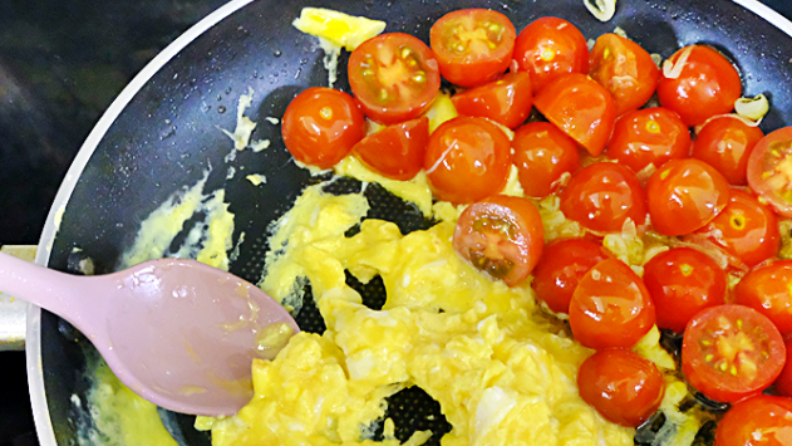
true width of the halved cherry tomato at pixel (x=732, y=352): 2.8 cm
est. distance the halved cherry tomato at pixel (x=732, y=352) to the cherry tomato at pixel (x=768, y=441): 2.6 cm
